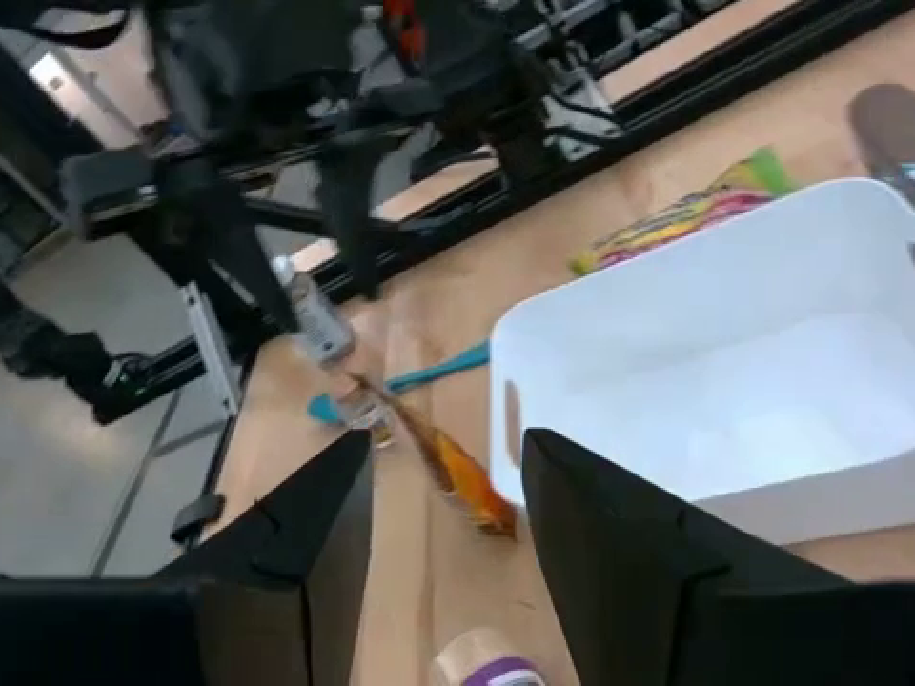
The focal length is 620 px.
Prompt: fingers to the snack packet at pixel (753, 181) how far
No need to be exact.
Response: about 0.39 m

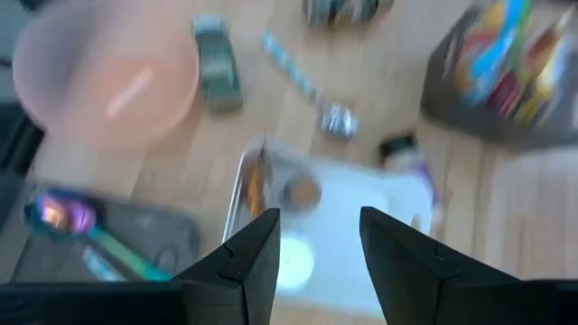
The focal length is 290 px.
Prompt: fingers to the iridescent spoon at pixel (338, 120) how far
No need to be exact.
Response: about 0.27 m

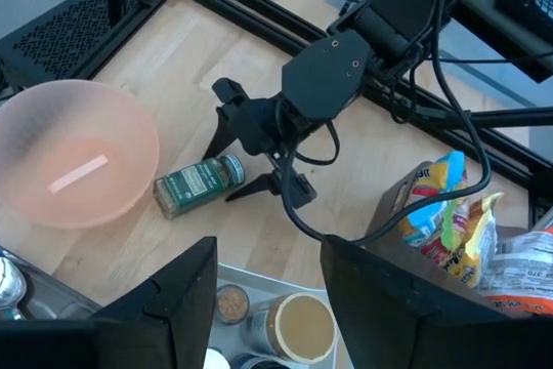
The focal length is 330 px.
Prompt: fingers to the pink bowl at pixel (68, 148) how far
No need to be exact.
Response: about 0.37 m

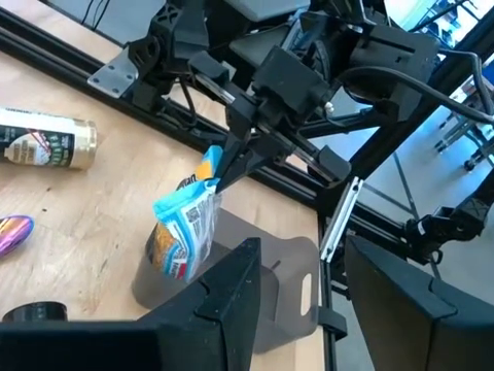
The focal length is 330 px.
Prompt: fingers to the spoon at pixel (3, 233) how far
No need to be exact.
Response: about 0.32 m

